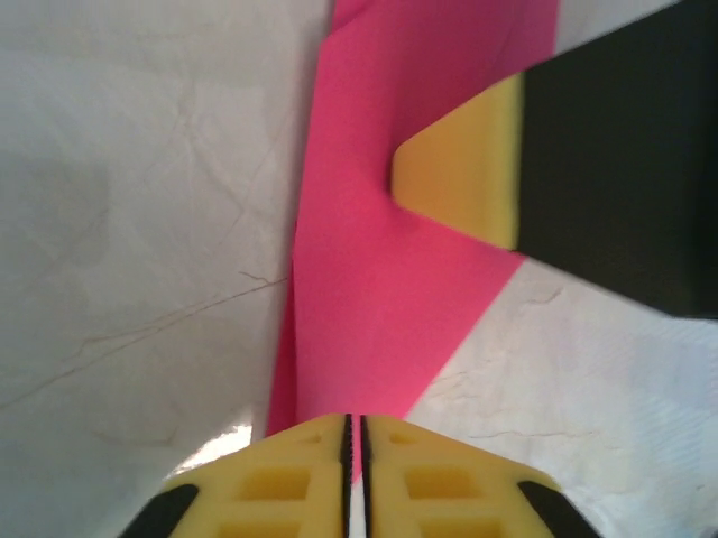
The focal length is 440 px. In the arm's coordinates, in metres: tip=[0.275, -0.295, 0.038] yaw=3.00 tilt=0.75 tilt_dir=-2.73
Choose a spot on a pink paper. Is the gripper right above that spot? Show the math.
Pink paper: pixel (393, 288)
Spot straight below the gripper: (302, 406)
Gap right in the picture ≈ 0.029 m
Gap up in the picture ≈ 0.027 m
Picture right, in the arm's axes = (cos(yaw), sin(yaw)) = (cos(3.00), sin(3.00)) = (-0.990, 0.141)
Picture up, in the arm's axes = (-sin(yaw), cos(yaw)) = (-0.141, -0.990)
Move = gap right * picture right + gap up * picture up = 0.029 * (-0.990, 0.141) + 0.027 * (-0.141, -0.990) = (-0.033, -0.023) m
Goal = tip + move = (0.275, -0.295) + (-0.033, -0.023) = (0.242, -0.318) m
Distance to move = sqrt((-0.033)^2 + (-0.023)^2) = 0.040 m
Lined up (within 0.02 m)? 0.040 >= 0.02, so no
